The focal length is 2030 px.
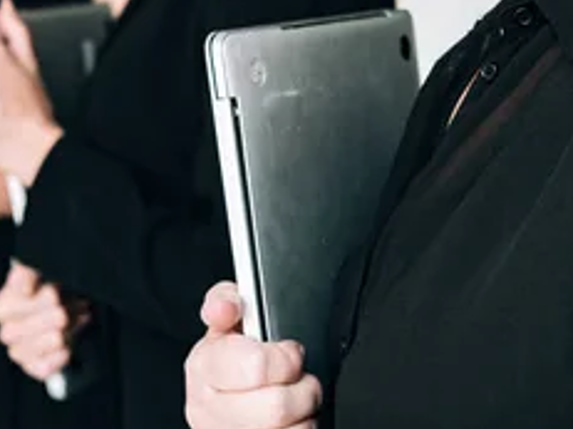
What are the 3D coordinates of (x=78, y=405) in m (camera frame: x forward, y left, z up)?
(2.63, 0.27, -0.25)

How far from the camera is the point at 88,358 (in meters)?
2.53

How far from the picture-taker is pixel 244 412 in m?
1.44

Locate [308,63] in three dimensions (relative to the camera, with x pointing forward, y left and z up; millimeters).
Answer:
(1571, -17, 117)

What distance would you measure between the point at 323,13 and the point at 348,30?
1.58 feet

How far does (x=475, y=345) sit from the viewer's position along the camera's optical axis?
3.80 ft

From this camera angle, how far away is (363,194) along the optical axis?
162 centimetres

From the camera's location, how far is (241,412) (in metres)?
1.44

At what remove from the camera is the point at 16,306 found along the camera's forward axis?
2.48 m

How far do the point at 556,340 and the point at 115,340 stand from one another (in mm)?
1432

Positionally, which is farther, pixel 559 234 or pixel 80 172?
pixel 80 172

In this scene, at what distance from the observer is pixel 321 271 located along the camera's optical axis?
1561 millimetres

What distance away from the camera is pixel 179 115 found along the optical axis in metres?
2.18

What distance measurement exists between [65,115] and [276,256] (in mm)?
1125

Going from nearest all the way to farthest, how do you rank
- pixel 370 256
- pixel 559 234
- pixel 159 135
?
pixel 559 234 → pixel 370 256 → pixel 159 135

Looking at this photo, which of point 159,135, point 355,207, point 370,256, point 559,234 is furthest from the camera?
point 159,135

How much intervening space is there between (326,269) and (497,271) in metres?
0.43

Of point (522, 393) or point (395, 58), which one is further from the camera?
point (395, 58)

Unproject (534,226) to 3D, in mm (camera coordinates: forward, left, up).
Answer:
(1127, -138, -7)

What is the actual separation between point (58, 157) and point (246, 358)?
33.8 inches

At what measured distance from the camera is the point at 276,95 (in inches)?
60.5

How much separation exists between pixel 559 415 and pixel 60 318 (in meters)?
1.40

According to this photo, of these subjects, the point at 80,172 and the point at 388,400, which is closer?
the point at 388,400
